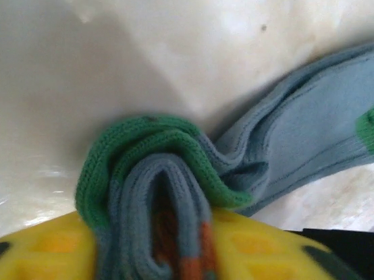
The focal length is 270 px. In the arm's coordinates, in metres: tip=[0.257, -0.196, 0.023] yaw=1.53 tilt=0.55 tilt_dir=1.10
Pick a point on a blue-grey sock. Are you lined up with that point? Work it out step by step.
Blue-grey sock: at (306, 125)
Going straight down, the gripper lands at: (141, 194)
Gap right in the image ≈ 0.072 m
Gap up in the image ≈ 0.014 m
Image right, in the arm's axes = (cos(yaw), sin(yaw)) = (cos(1.53), sin(1.53)) = (0.041, 0.999)
Image up, in the arm's axes = (-sin(yaw), cos(yaw)) = (-0.999, 0.041)
Move = gap right · image right + gap up · image up = 0.072 · (0.041, 0.999) + 0.014 · (-0.999, 0.041) = (-0.011, 0.073) m
Goal = tip + move = (0.257, -0.196) + (-0.011, 0.073) = (0.246, -0.123) m
Distance to move = √((-0.011)² + 0.073²) = 0.074 m
Lined up (within 0.02 m)? 0.074 ≥ 0.02, so no
